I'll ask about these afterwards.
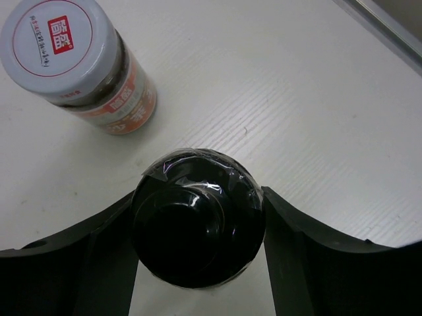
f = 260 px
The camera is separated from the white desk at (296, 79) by 22.5 cm.
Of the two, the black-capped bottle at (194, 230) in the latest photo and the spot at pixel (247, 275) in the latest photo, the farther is the spot at pixel (247, 275) in the latest photo.
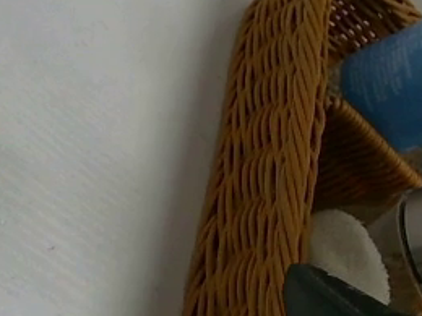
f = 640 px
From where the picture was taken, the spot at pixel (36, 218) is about 23.6 cm away.
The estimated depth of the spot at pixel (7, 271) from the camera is 21.9 cm.
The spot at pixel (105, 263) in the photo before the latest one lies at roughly 8.6 cm from the camera.
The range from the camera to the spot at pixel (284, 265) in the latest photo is 23.9 cm.
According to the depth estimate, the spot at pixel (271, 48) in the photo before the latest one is 23.1 cm from the camera.
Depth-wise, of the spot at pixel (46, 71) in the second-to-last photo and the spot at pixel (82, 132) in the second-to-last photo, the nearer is the spot at pixel (46, 71) in the second-to-last photo.
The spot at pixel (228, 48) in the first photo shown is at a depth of 23.3 cm.
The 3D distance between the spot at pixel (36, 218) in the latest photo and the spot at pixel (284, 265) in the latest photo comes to 9.5 cm.
